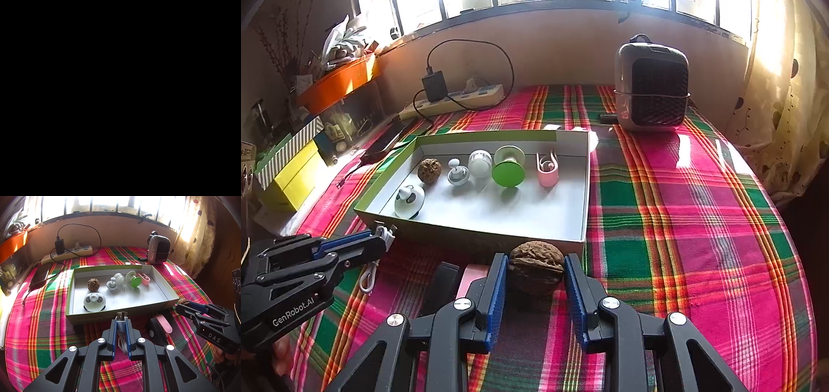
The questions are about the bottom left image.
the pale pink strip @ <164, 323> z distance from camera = 16 cm
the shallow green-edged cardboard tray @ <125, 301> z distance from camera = 21 cm
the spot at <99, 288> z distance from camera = 23 cm
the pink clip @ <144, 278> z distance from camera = 26 cm
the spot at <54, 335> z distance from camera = 13 cm
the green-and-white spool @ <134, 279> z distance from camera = 23 cm
